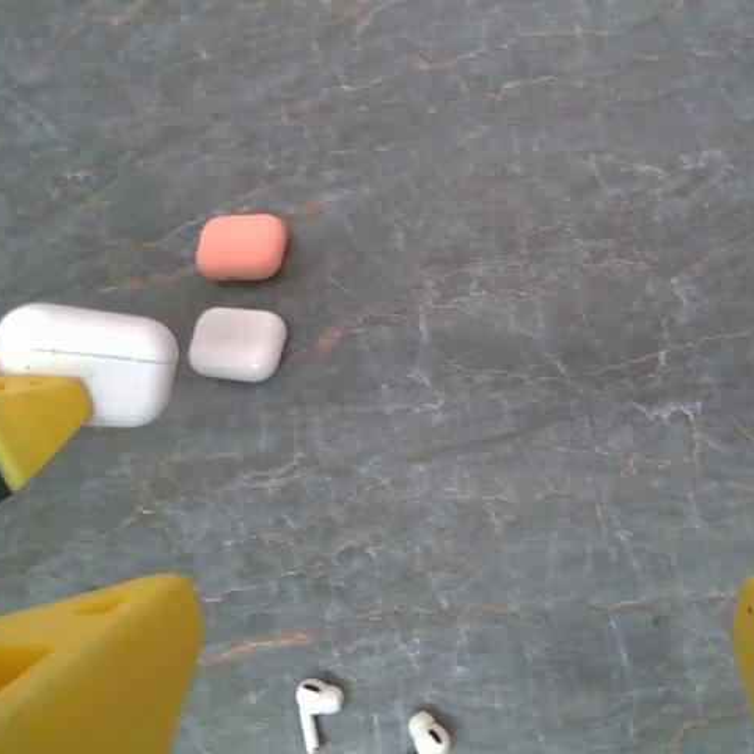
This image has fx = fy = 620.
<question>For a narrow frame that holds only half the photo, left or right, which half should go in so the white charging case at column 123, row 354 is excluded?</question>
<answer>right</answer>
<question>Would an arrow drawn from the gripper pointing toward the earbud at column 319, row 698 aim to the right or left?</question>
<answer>left</answer>
